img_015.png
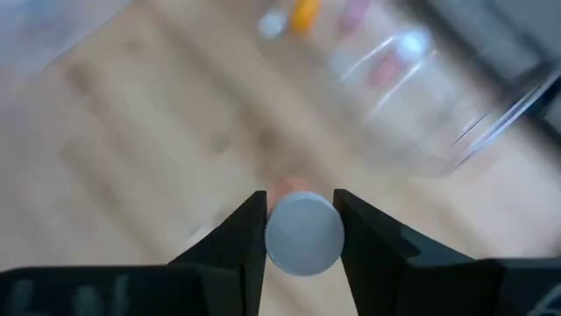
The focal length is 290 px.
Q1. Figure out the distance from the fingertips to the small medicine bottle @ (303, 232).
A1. The gap from the gripper tips to the small medicine bottle @ (303, 232) is around 2.1cm.

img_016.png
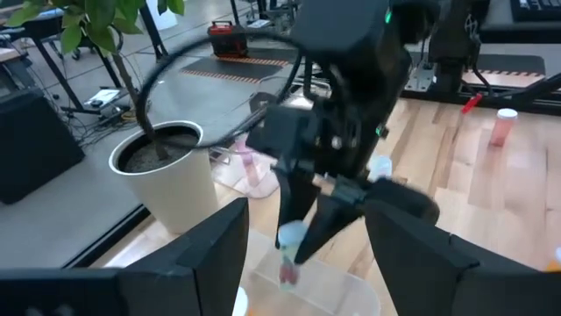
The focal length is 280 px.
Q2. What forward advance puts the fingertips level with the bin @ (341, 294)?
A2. The remaining forward travel before the fingers are even with the bin @ (341, 294) is 16.4cm.

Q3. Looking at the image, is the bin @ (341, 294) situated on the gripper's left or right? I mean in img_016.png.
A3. For alignment with the bin @ (341, 294), the direction of travel is right.

